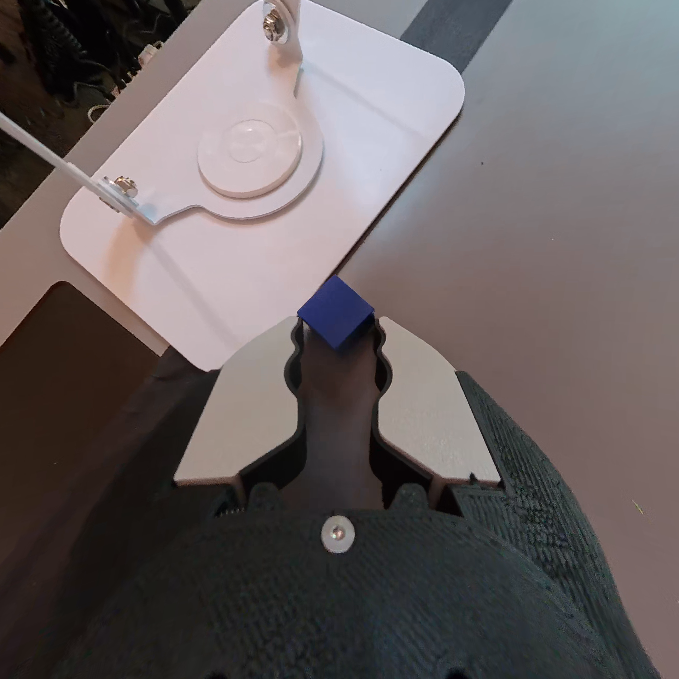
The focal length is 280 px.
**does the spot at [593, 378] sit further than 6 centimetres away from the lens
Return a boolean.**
true

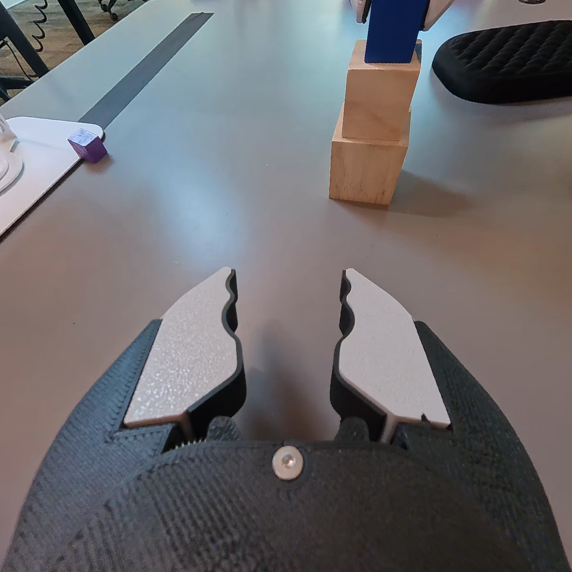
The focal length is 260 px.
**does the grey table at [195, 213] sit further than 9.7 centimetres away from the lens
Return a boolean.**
true

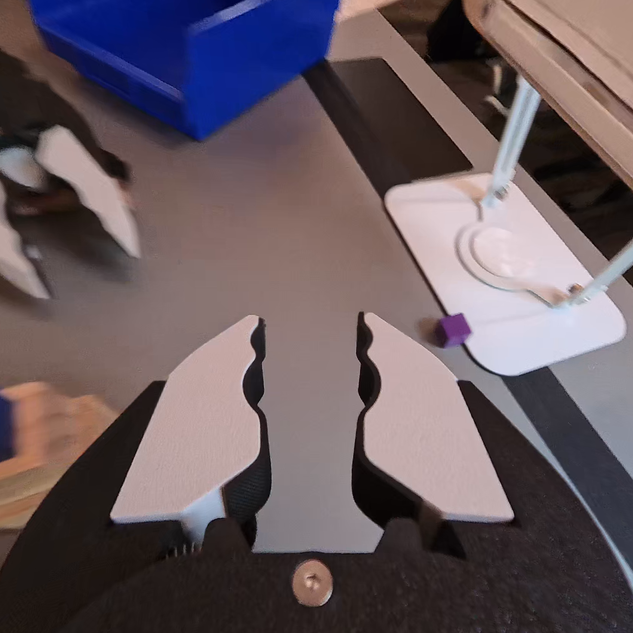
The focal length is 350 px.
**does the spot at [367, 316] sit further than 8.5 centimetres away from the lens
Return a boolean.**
true

